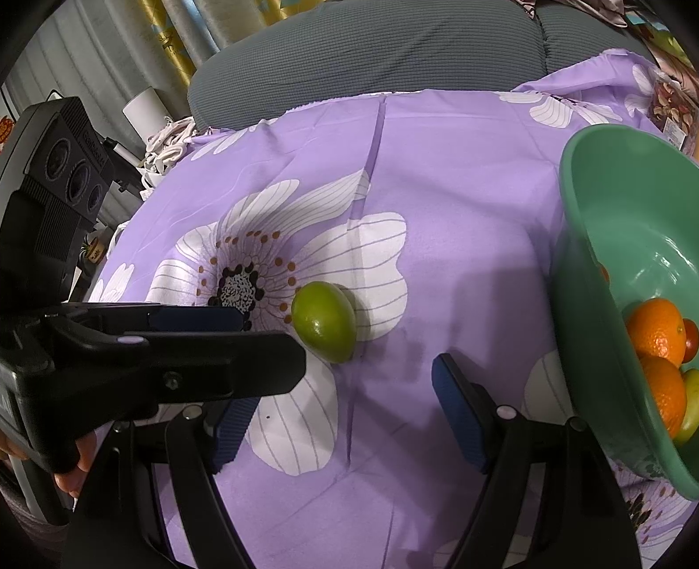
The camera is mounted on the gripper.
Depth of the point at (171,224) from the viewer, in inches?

Approximately 11.8 in.

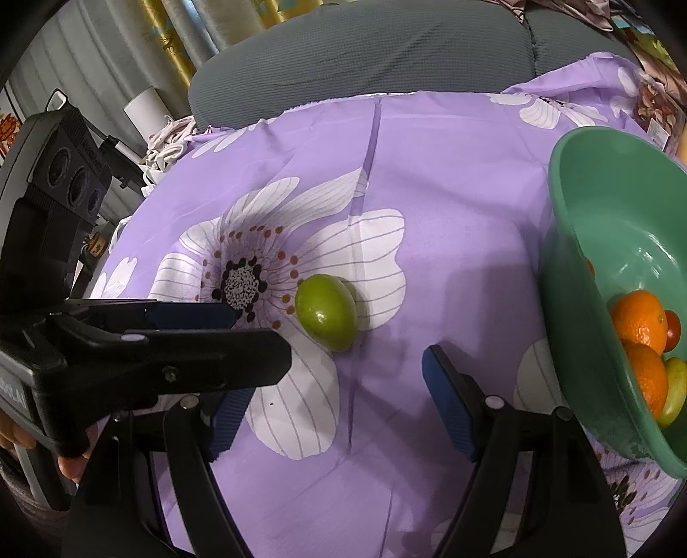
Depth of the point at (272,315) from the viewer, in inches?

Approximately 6.9 in.

